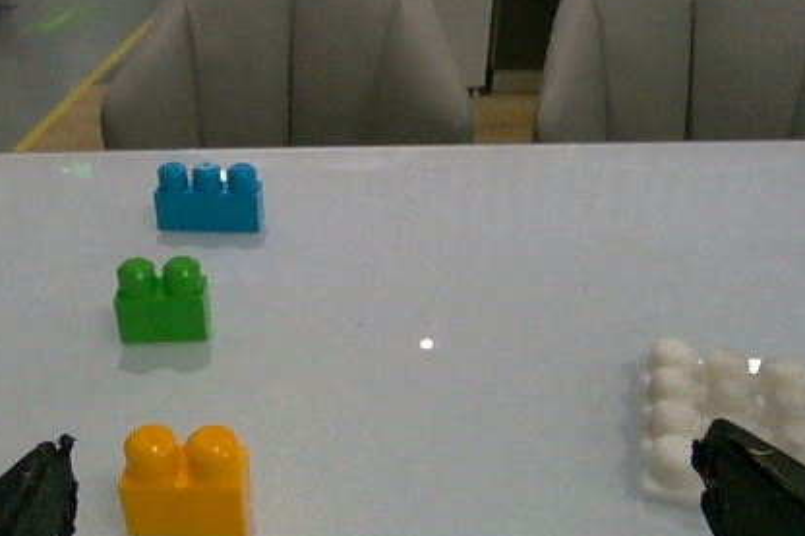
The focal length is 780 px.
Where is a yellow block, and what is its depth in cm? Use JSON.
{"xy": [182, 492], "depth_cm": 39.0}
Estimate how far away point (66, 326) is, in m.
0.593
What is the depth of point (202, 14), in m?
1.012
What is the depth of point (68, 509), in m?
0.100
